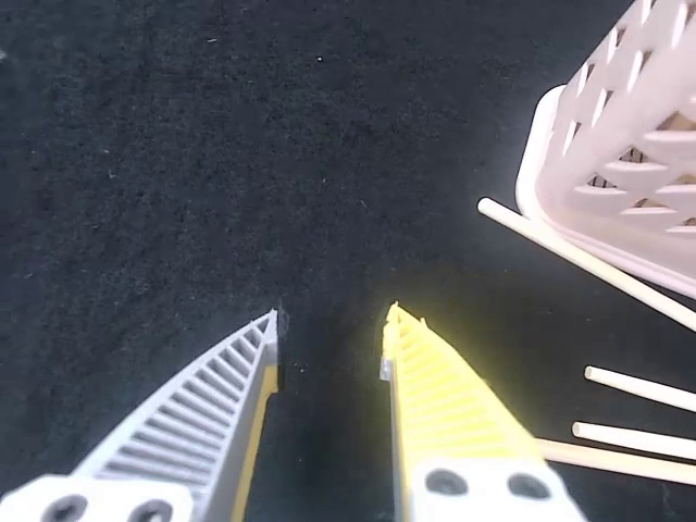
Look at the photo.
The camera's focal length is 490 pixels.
### Pixel [111, 44] is how far from the camera?
A: 3.7 in B: 1.0 in C: 1.9 in D: 7.3 in
D

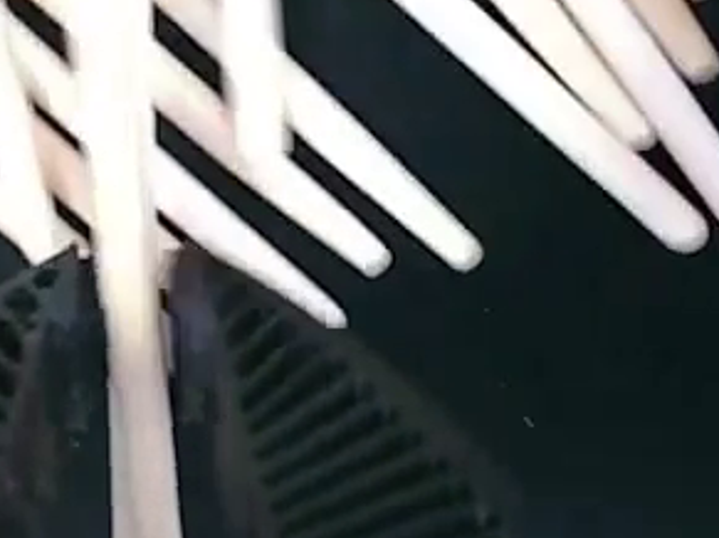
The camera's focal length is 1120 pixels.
### Pixel [579, 240] is how far from the camera?
A: 3.4 in B: 10.3 in C: 5.9 in
C

